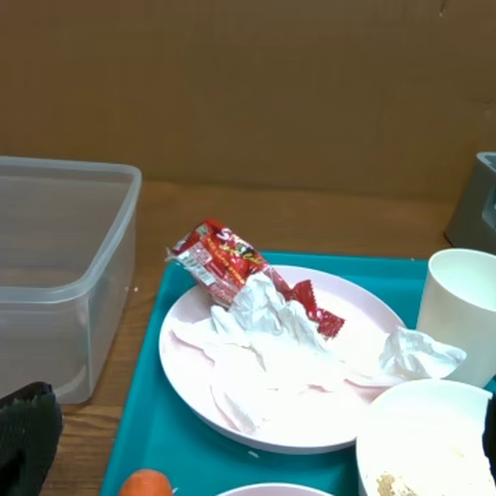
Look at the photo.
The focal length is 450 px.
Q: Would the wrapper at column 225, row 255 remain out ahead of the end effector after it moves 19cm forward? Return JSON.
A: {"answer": true}
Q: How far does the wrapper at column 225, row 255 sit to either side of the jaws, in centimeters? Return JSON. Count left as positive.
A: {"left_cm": 3.8}
